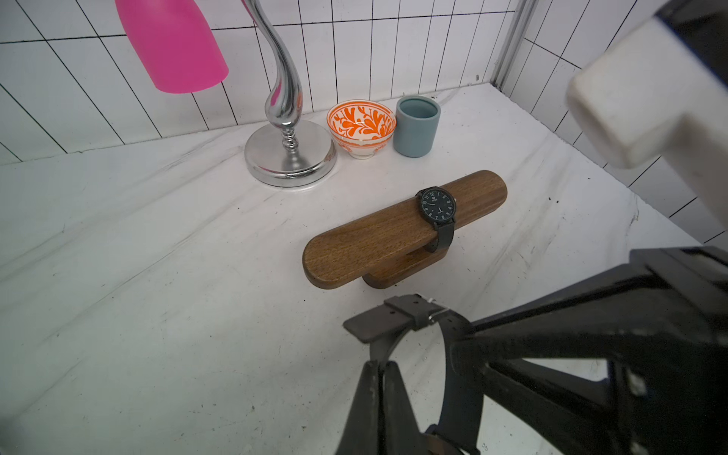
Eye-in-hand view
more distant: the blue-grey cup or the stand: The blue-grey cup.
gripper opening for the blue-grey cup: 6.6 centimeters.
